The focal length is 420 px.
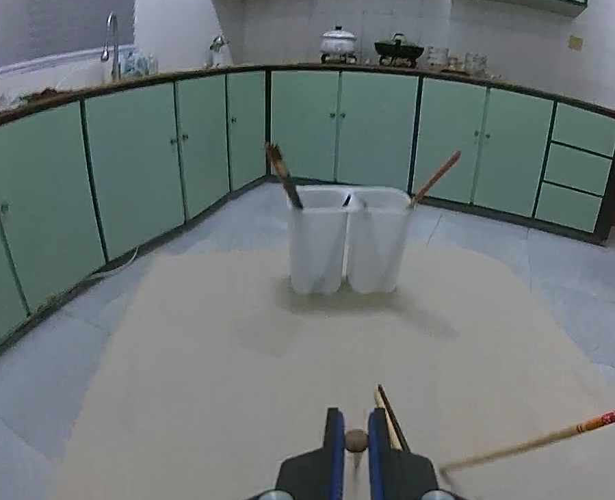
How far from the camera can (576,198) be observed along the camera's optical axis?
198.3cm

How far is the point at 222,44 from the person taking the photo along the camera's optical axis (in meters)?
2.67

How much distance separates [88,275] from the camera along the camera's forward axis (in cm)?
157.0

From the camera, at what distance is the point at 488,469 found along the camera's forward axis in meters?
0.29

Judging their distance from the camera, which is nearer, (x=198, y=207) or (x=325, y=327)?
(x=325, y=327)

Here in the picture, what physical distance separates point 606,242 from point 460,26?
1.65 m

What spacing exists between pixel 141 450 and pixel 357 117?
2.31 meters

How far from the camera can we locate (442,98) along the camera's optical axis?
212.0 cm

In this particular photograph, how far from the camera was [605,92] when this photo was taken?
6.840ft

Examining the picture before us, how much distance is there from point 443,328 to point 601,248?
2.13 metres

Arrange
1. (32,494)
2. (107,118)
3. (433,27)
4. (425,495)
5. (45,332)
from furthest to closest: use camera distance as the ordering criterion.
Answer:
(433,27) → (107,118) → (45,332) → (32,494) → (425,495)

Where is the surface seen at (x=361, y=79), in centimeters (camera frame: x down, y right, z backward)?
(-98.9, 28.3, -227.5)

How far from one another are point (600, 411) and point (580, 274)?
1.68 m

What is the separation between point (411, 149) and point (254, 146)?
94.4 centimetres

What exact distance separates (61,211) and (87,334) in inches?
18.70

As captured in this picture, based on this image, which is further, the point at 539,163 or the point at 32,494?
the point at 539,163

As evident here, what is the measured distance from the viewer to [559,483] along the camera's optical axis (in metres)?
0.27

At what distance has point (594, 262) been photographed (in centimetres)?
180.2

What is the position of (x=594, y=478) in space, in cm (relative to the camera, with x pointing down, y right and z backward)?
(19.3, 25.1, -26.5)

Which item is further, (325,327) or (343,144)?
(343,144)

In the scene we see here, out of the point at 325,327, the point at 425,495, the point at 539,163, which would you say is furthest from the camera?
the point at 539,163

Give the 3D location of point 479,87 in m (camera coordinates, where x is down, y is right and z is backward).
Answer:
(-0.901, 0.881, -2.005)

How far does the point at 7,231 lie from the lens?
1.18m
